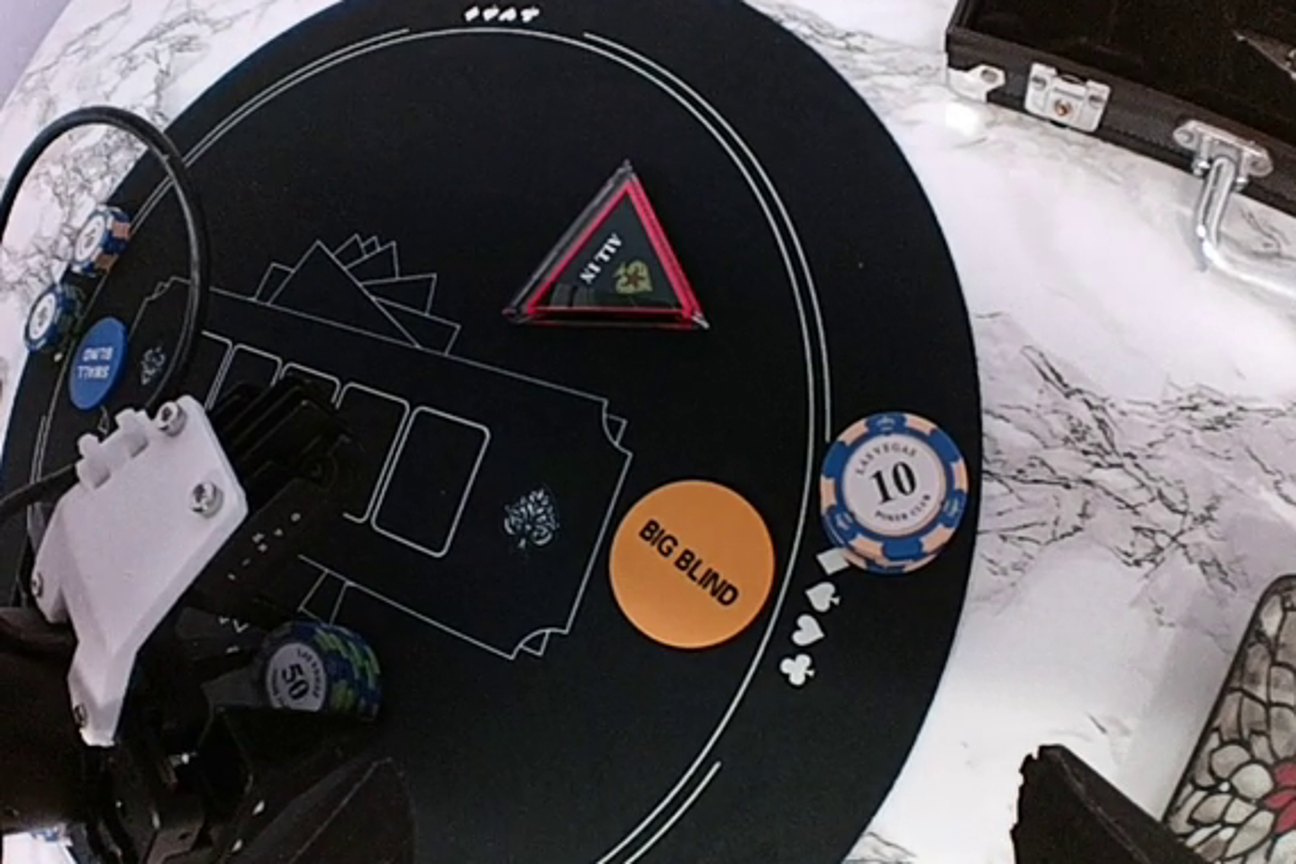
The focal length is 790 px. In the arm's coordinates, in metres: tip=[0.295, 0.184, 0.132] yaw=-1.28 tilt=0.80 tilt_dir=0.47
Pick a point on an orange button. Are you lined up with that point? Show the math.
Orange button: at (690, 549)
Where the gripper would land if lowered vertically: (794, 734)
Gap right in the image ≈ -0.028 m
Gap up in the image ≈ 0.055 m
Image right, in the arm's axes = (cos(yaw), sin(yaw)) = (cos(-1.28), sin(-1.28)) = (0.287, -0.958)
Image up, in the arm's axes = (-sin(yaw), cos(yaw)) = (0.958, 0.287)
Move = gap right * image right + gap up * image up = -0.028 * (0.287, -0.958) + 0.055 * (0.958, 0.287) = (0.045, 0.043) m
Target = tip + move = (0.295, 0.184) + (0.045, 0.043) = (0.340, 0.227) m
Distance to move = sqrt(0.045^2 + 0.043^2) = 0.062 m
Lined up (within 0.02 m)? 0.062 >= 0.02, so no
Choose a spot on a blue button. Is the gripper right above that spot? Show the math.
Blue button: at (98, 360)
Where the gripper would land if lowered vertically: (794, 734)
Gap right in the image ≈ -0.331 m
Gap up in the image ≈ 0.148 m
Image right, in the arm's axes = (cos(yaw), sin(yaw)) = (cos(-1.28), sin(-1.28)) = (0.287, -0.958)
Image up, in the arm's axes = (-sin(yaw), cos(yaw)) = (0.958, 0.287)
Move = gap right * image right + gap up * image up = -0.331 * (0.287, -0.958) + 0.148 * (0.958, 0.287) = (0.047, 0.360) m
Target = tip + move = (0.295, 0.184) + (0.047, 0.360) = (0.342, 0.544) m
Distance to move = sqrt(0.047^2 + 0.360^2) = 0.363 m
Lined up (within 0.02 m)? 0.363 >= 0.02, so no
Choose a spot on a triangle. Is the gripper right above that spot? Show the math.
Triangle: at (615, 271)
Where the gripper would land if lowered vertically: (794, 734)
Gap right in the image ≈ -0.053 m
Gap up in the image ≈ 0.147 m
Image right, in the arm's axes = (cos(yaw), sin(yaw)) = (cos(-1.28), sin(-1.28)) = (0.287, -0.958)
Image up, in the arm's axes = (-sin(yaw), cos(yaw)) = (0.958, 0.287)
Move = gap right * image right + gap up * image up = -0.053 * (0.287, -0.958) + 0.147 * (0.958, 0.287) = (0.126, 0.093) m
Target = tip + move = (0.295, 0.184) + (0.126, 0.093) = (0.421, 0.277) m
Distance to move = sqrt(0.126^2 + 0.093^2) = 0.157 m
Lined up (within 0.02 m)? 0.157 >= 0.02, so no
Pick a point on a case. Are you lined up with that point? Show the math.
Case: at (1133, 60)
Where the gripper would land if lowered vertically: (794, 734)
Gap right in the image ≈ 0.126 m
Gap up in the image ≈ 0.193 m
Image right, in the arm's axes = (cos(yaw), sin(yaw)) = (cos(-1.28), sin(-1.28)) = (0.287, -0.958)
Image up, in the arm's axes = (-sin(yaw), cos(yaw)) = (0.958, 0.287)
Move = gap right * image right + gap up * image up = 0.126 * (0.287, -0.958) + 0.193 * (0.958, 0.287) = (0.221, -0.065) m
Target = tip + move = (0.295, 0.184) + (0.221, -0.065) = (0.516, 0.119) m
Distance to move = sqrt(0.221^2 + (-0.065)^2) = 0.230 m
Lined up (within 0.02 m)? 0.230 >= 0.02, so no
